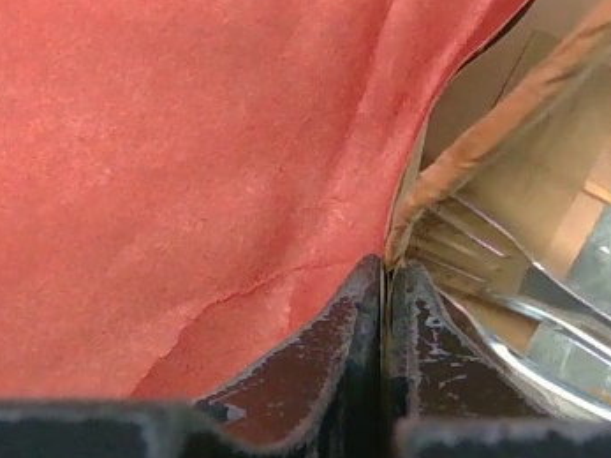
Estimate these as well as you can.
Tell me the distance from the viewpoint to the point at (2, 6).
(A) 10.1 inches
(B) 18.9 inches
A
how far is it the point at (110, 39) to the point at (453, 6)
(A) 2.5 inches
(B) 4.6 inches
B
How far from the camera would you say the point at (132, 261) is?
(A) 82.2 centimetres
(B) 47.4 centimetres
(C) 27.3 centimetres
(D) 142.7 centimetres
C
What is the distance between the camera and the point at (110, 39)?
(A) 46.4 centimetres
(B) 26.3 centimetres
B
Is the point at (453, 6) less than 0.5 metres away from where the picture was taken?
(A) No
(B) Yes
B
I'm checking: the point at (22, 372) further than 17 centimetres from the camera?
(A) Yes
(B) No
A
